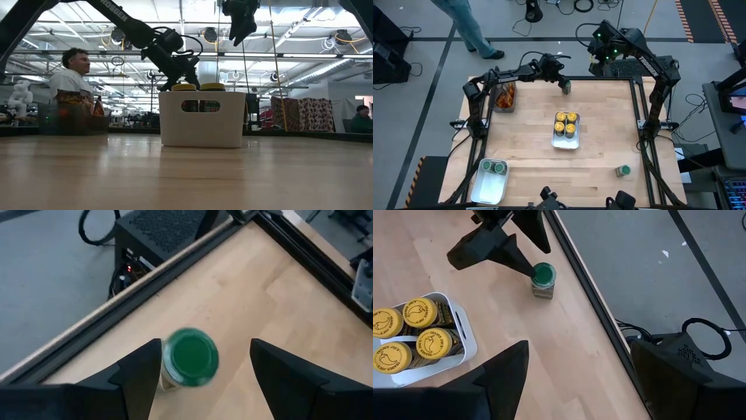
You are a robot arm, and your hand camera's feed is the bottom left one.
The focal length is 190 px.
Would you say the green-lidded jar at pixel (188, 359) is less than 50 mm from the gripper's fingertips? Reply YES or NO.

YES

